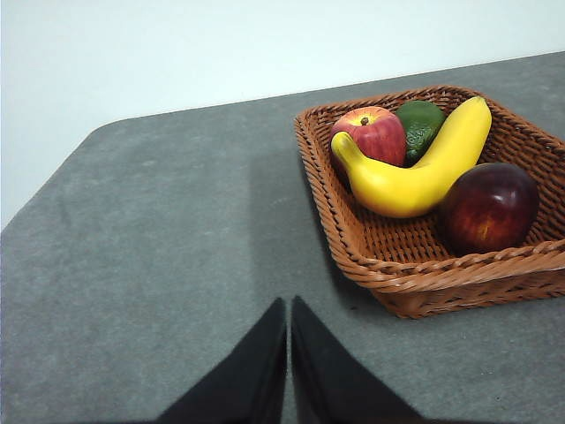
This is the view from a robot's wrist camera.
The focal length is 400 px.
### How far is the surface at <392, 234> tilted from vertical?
88 deg

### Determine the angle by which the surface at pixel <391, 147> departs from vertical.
19 deg

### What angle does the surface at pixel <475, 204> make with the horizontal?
57 deg

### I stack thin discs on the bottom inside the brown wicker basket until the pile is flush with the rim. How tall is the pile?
0.053 m

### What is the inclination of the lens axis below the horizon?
32 deg

